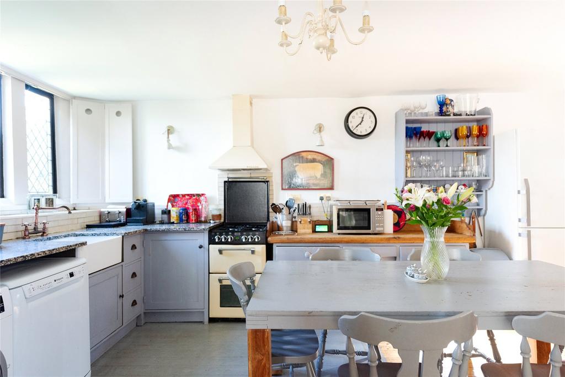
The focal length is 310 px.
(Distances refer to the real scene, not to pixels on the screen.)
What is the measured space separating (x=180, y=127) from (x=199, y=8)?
2.21 m

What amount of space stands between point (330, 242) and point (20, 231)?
277 centimetres

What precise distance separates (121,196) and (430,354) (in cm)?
382

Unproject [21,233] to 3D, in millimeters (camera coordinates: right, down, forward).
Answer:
(-2193, 376, 2623)

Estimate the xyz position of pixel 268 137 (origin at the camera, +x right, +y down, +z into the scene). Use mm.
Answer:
(-180, -658, 3996)

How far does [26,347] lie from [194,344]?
1452 mm

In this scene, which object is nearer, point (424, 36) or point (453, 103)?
point (424, 36)

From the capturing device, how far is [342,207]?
11.3 feet

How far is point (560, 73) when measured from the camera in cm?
317

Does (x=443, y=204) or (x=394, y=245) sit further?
(x=394, y=245)

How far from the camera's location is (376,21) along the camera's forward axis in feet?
7.16

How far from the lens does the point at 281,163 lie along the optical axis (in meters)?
3.97

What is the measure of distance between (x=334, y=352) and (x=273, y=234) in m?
1.45

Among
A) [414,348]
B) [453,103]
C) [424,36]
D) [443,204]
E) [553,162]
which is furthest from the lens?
[453,103]

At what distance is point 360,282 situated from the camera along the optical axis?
1.74m

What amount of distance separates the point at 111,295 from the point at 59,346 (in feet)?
2.89

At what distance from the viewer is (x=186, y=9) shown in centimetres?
203

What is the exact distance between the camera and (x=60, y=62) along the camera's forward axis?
2.81 metres

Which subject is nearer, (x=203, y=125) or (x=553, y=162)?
(x=553, y=162)

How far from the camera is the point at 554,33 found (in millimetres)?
2367

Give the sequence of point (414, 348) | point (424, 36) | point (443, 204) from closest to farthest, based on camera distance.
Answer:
1. point (414, 348)
2. point (443, 204)
3. point (424, 36)

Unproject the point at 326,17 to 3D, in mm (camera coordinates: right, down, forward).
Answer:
(272, -1060, 1933)

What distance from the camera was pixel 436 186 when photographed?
380cm
